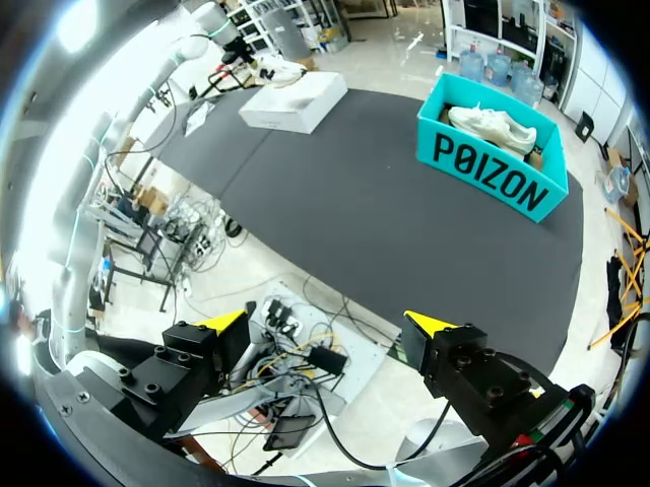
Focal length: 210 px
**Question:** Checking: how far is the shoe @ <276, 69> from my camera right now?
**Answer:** About 0.589 m

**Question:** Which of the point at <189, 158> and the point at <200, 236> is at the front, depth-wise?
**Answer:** The point at <189, 158>

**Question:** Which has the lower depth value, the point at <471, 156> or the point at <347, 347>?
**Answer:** The point at <471, 156>

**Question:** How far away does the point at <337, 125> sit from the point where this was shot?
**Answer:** About 0.674 m

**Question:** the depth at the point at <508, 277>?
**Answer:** About 0.363 m

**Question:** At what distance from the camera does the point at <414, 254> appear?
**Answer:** About 0.460 m

